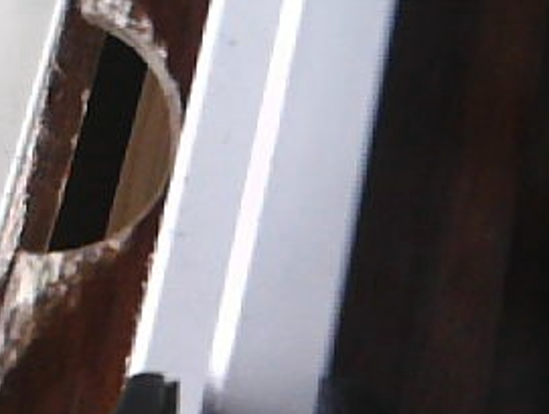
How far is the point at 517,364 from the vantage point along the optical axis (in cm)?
27.7

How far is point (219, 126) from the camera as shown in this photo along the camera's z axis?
13.1 centimetres

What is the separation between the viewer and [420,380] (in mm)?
164

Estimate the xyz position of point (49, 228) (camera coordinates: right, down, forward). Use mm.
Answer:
(-56, 5, 248)

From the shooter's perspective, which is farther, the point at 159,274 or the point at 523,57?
the point at 523,57

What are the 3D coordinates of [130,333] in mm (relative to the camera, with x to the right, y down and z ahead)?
(-34, 30, 239)

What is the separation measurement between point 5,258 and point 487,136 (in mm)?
128

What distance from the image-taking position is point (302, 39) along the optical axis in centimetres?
10.2

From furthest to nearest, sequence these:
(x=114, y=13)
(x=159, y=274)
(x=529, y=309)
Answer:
(x=529, y=309)
(x=114, y=13)
(x=159, y=274)

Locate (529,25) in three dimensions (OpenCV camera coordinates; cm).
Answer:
(4.5, -3.2, 17.6)

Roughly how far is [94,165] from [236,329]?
162 millimetres

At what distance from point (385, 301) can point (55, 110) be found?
12.1 cm

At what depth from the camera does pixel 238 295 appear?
0.326 feet

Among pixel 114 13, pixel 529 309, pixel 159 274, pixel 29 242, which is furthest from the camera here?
pixel 529 309

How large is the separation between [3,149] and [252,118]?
0.136 meters

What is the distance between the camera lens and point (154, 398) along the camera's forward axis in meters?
0.102

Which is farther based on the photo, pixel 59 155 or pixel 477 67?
pixel 59 155

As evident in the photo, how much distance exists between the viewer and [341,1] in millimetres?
102

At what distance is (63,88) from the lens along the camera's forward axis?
0.831 feet

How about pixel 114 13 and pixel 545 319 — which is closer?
pixel 114 13

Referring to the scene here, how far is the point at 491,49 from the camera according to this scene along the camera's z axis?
17.4 cm
